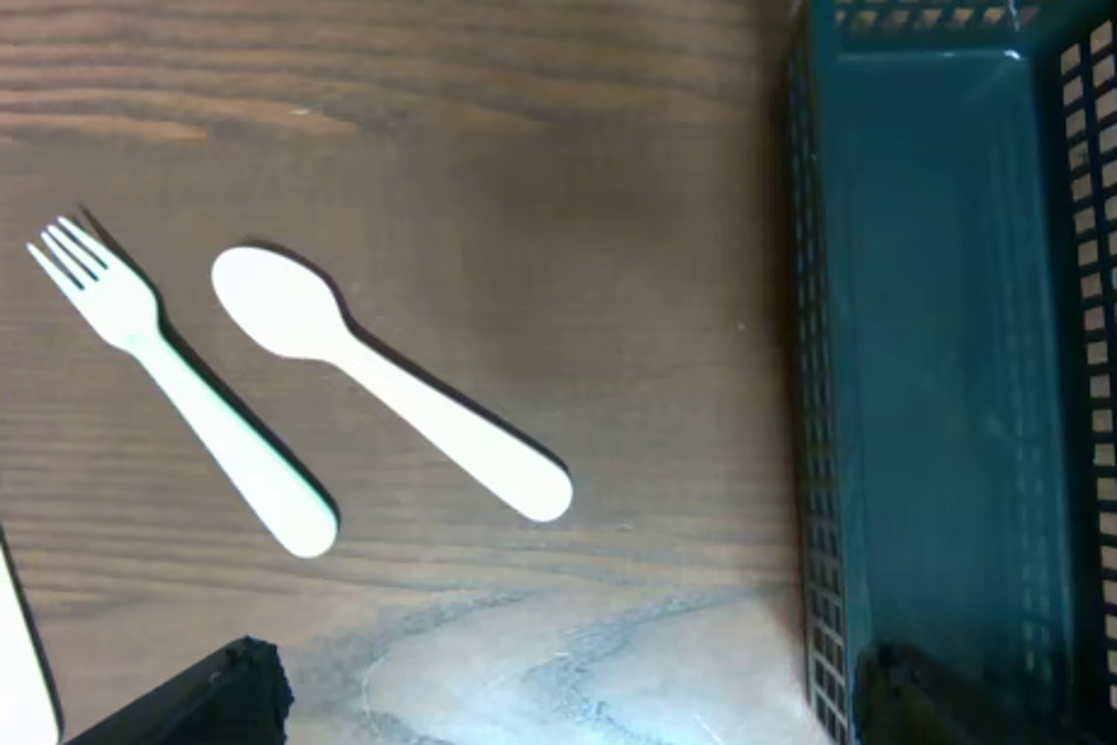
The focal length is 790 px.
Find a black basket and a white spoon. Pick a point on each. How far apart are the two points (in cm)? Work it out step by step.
Black basket: at (1055, 537), depth ≈ 29.7 cm
White spoon: at (278, 294), depth ≈ 30.4 cm
Gap across the image ≈ 31.1 cm
Depth gap = 30.4 - 29.7 = 0.7 cm
Total distance = √(gap across the image² + depth gap²) = √(31.1² + 0.7²) = 31.1 cm
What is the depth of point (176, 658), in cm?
29.8
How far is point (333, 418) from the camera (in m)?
0.304
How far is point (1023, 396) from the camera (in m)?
0.301
